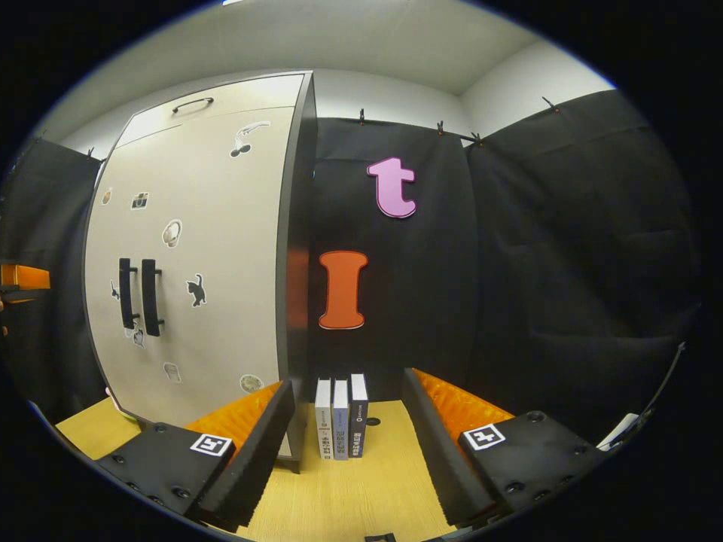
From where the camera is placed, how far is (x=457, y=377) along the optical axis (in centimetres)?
96.0

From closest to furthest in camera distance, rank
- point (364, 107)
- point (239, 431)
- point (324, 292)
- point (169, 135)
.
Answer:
point (239, 431), point (169, 135), point (324, 292), point (364, 107)

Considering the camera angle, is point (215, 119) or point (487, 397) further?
point (487, 397)

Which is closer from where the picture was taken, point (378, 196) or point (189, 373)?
point (189, 373)

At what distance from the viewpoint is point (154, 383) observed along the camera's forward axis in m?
0.317

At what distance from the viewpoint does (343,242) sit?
34.96 inches

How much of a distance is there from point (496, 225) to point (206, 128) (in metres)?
1.104

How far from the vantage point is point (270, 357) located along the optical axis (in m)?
0.355

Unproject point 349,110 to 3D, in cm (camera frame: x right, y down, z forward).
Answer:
(-3.8, -99.9, 103.7)

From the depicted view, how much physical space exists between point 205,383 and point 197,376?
22 mm

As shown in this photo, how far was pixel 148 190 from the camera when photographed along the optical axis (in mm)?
312

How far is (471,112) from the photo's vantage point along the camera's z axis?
3.890 ft

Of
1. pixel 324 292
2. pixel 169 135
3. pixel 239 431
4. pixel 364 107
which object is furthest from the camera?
pixel 364 107

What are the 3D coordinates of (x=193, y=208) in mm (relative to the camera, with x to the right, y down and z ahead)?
(-290, -129, 330)

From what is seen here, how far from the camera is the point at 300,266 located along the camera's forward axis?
51.6 cm

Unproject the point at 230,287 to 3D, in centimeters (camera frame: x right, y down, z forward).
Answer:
(-20.9, 2.9, 34.4)

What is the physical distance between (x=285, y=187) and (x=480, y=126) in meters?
1.464

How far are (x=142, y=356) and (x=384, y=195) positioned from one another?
996mm

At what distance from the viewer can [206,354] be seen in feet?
1.101

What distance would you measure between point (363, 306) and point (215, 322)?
61.1 centimetres

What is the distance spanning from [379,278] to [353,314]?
181mm

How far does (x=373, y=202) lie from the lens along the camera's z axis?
92.2cm

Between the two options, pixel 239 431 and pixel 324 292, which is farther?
pixel 324 292
